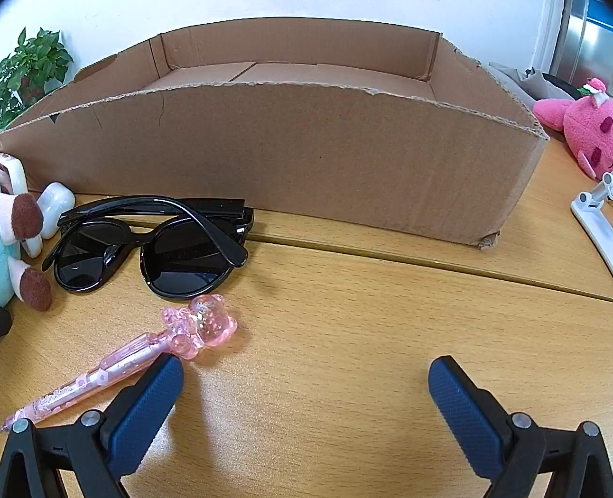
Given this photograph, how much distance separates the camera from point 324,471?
0.268 ft

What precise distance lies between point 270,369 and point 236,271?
0.051 meters

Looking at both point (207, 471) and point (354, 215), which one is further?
point (354, 215)

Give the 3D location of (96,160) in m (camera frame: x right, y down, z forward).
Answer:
(-0.133, -0.059, 0.144)

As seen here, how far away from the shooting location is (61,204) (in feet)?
0.501

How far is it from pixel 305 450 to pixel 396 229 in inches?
4.46

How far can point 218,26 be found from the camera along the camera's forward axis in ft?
0.947

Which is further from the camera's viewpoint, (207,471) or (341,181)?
(341,181)

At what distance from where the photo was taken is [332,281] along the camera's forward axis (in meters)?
0.132

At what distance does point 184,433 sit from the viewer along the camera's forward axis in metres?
0.089

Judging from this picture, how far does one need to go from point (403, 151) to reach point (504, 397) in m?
0.114

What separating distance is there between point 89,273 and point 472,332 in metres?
0.198

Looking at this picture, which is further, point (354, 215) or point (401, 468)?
point (354, 215)

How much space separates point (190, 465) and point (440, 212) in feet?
0.510

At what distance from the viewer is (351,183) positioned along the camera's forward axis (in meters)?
0.129

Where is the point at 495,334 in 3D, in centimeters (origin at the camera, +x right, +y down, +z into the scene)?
(8.9, 3.8, 11.2)

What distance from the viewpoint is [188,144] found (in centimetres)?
12.7

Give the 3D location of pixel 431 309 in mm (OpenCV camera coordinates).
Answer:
(57, 27, 122)

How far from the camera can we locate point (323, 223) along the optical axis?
15.3 cm

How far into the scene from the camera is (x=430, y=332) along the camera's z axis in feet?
0.376

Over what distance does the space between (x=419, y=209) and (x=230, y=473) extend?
14.0 centimetres
